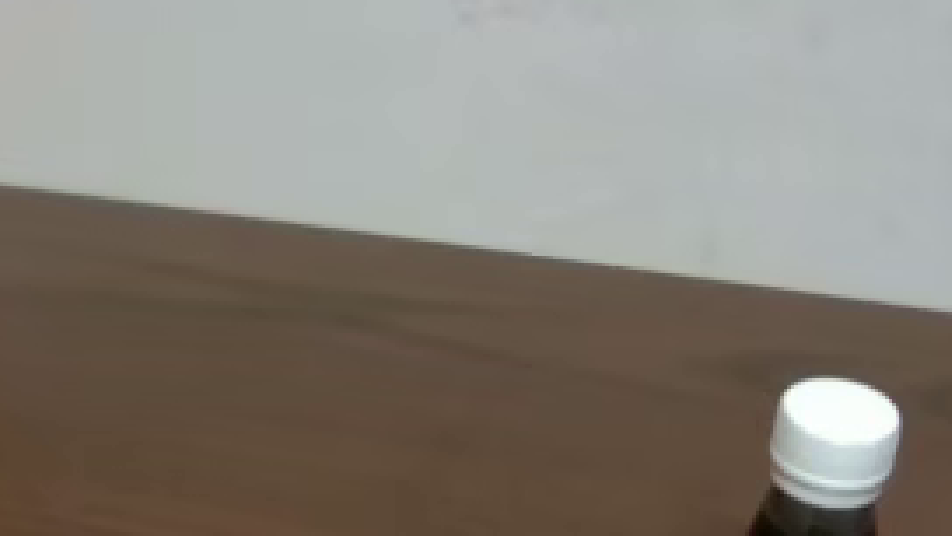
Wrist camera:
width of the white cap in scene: 2.9 cm
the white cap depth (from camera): 27.0 cm
